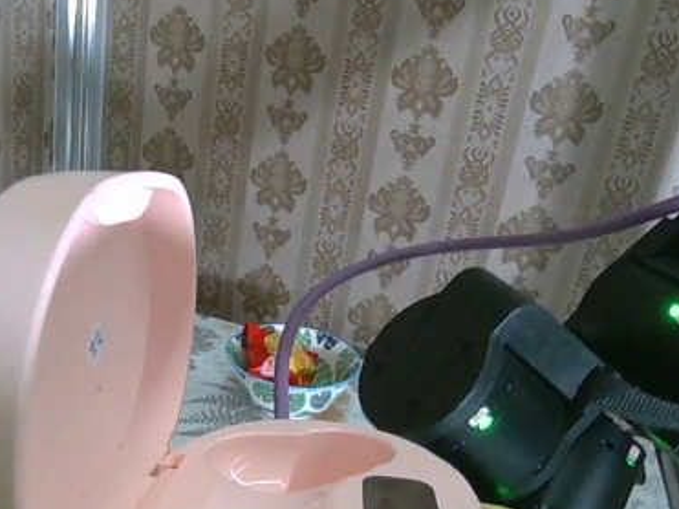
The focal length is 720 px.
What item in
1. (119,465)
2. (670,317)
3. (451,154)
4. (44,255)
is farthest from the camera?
(451,154)

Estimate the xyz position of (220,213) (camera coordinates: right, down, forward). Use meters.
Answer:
(-0.142, -0.048, 0.846)

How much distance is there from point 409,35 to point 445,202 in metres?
0.174

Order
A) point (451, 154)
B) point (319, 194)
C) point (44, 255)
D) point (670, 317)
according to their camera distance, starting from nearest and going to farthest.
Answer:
point (44, 255) < point (670, 317) < point (451, 154) < point (319, 194)

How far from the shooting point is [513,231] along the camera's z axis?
0.756 metres

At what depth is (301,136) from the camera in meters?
0.794

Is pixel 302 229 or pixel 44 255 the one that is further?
pixel 302 229

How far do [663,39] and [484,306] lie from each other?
542 millimetres

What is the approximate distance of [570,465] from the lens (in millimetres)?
274

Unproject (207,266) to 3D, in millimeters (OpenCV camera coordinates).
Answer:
(-162, 15, 869)

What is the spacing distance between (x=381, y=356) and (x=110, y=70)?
0.685 m

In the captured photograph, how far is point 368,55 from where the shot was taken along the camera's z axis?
75.2 cm

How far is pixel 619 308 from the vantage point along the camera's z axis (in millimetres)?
298

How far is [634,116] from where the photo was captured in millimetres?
701

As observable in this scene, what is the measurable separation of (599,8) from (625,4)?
22 mm

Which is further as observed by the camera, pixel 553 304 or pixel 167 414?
pixel 553 304

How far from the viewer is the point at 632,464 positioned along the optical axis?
283 millimetres

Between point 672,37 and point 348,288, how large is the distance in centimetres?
40.4

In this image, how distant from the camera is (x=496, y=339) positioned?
0.775ft

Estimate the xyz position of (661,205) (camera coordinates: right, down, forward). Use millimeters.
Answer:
(137, -20, 313)

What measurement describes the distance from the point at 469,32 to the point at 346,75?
5.15 inches

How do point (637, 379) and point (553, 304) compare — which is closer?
point (637, 379)

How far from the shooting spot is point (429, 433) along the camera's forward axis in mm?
231
